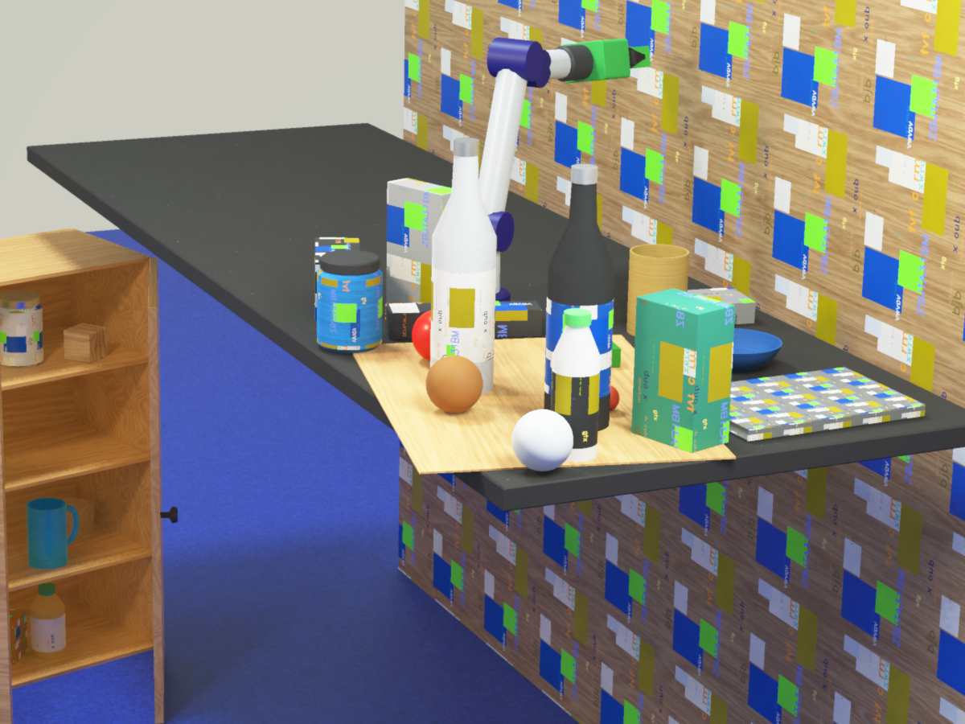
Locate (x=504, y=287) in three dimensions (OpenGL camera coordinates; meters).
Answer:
(0.031, 0.103, -3.502)

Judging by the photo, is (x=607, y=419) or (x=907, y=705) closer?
(x=607, y=419)

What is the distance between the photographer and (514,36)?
13.759ft

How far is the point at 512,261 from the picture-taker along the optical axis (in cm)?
364.3

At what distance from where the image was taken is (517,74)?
10.840ft

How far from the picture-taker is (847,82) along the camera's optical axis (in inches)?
129.97

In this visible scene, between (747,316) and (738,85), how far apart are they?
1.279ft

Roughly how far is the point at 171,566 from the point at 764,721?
1.587 meters

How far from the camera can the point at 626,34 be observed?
3.840 metres

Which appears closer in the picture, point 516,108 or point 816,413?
point 816,413

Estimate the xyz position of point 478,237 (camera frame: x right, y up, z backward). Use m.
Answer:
(-0.004, 0.145, -2.958)

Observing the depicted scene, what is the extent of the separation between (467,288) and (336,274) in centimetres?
23.9

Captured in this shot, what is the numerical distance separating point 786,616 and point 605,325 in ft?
2.896

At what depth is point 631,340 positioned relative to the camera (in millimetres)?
3259

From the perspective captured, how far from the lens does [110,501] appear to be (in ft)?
14.872

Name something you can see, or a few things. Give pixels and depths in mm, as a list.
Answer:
- ball (542, 440): 2709 mm
- bottle (577, 383): 2754 mm

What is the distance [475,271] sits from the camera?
2.965 meters

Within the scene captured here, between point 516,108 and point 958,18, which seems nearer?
point 958,18
